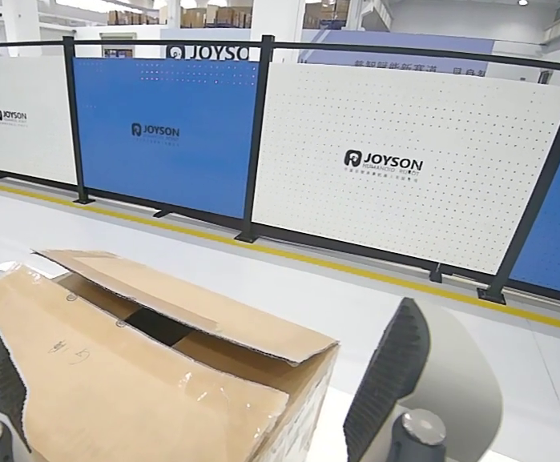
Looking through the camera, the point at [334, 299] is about 206.8cm away.
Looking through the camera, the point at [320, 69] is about 230.7cm away.
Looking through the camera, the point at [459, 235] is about 235.3cm away.
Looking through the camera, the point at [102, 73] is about 264.3cm away.
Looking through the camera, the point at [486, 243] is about 232.1cm away.
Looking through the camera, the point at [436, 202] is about 235.0cm away.
